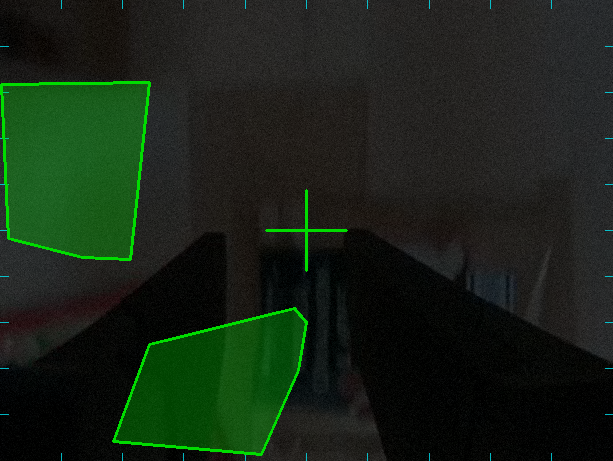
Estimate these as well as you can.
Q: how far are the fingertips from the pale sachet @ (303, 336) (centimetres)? about 4.8 cm
